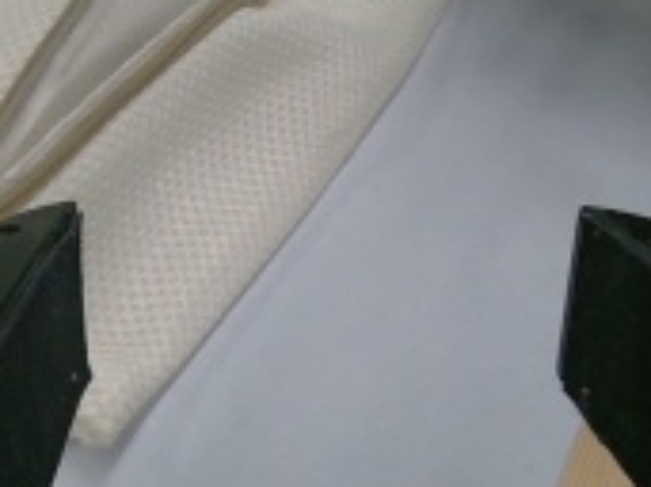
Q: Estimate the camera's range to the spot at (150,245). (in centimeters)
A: Approximately 23.1 cm.
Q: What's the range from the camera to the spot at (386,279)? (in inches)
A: Approximately 10.5 in.
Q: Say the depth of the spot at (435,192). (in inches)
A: Approximately 11.5 in.
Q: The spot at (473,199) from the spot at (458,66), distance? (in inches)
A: Approximately 2.4 in.
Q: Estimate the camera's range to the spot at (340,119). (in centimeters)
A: Approximately 27.6 cm.
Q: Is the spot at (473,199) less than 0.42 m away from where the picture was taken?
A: Yes.
